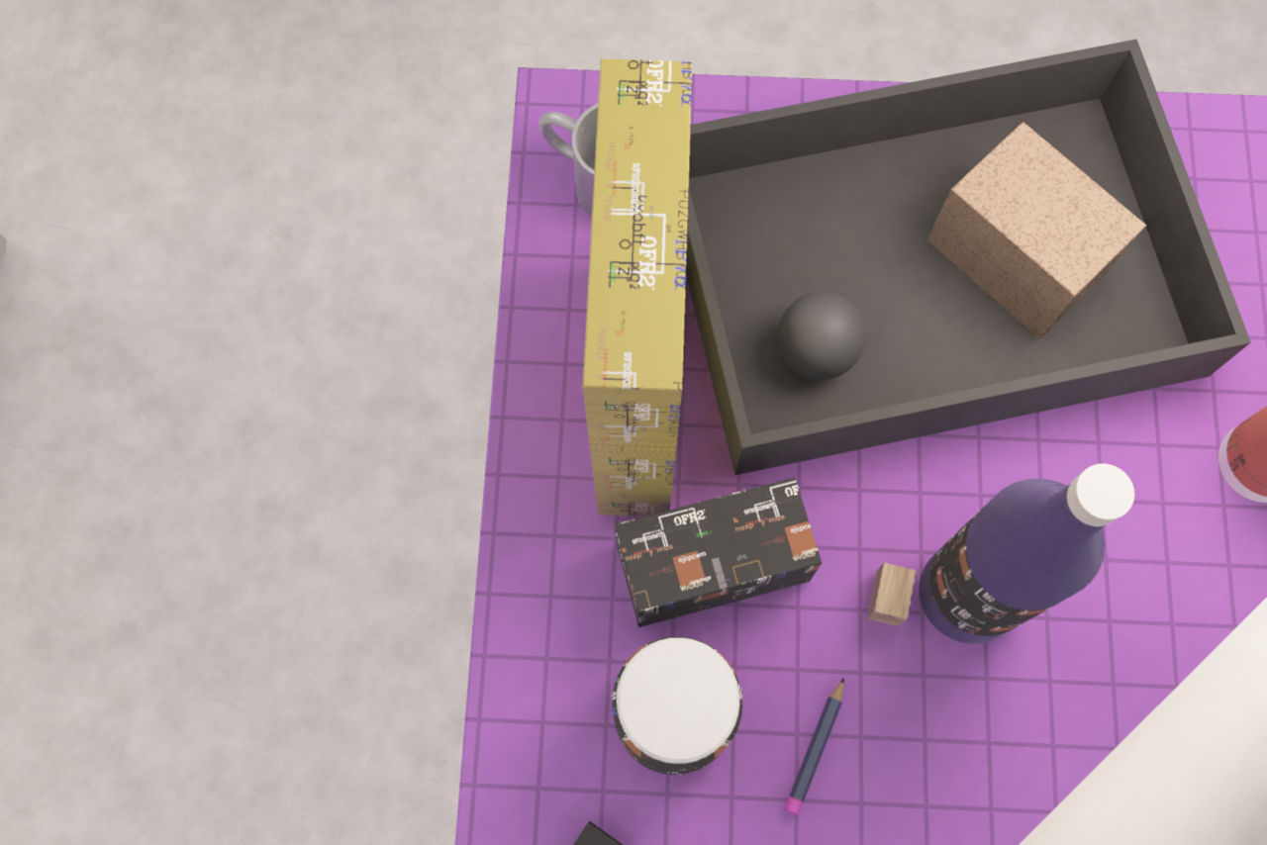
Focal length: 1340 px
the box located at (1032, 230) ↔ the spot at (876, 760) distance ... 15.8 in
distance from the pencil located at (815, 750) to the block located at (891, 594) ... 4.9 in
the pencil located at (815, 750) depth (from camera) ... 37.4 in
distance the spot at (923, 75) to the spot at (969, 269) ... 48.5 in
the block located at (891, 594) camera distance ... 37.8 in
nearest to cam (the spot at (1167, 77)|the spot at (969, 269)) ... the spot at (969, 269)
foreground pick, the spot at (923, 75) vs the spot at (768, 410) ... the spot at (768, 410)
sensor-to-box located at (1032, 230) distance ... 38.6 in
